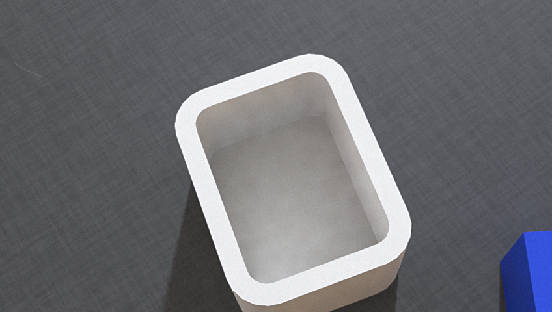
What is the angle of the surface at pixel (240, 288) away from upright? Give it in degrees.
90

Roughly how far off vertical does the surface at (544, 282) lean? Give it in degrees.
90

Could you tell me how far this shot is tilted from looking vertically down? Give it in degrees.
21

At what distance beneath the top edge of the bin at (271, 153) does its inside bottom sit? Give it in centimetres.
4.7

